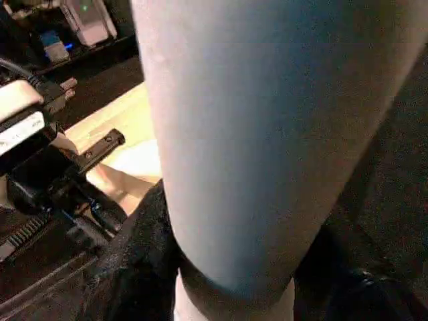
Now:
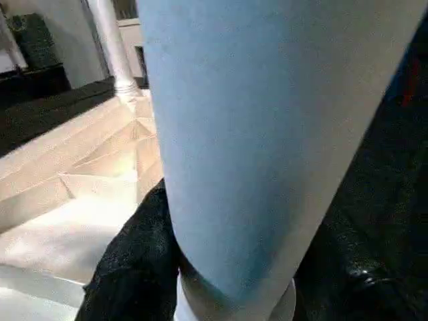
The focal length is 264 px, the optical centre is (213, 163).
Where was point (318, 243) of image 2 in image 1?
on the gripper
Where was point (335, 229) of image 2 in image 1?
on the gripper
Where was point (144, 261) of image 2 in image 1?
on the gripper
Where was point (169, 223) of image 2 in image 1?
on the gripper
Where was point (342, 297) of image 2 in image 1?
on the gripper
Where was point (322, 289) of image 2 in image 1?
on the gripper
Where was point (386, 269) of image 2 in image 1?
on the gripper
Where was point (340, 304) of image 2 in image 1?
on the gripper
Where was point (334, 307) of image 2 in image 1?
on the gripper
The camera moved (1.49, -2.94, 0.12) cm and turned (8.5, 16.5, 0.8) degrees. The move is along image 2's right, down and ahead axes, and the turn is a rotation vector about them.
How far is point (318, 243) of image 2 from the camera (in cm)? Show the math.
Match in image 1: it moves with the camera, so can't triangulate
Depth by eye ≈ 7.5 cm
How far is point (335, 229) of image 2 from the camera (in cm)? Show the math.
Match in image 1: it moves with the camera, so can't triangulate
Depth by eye ≈ 7.4 cm
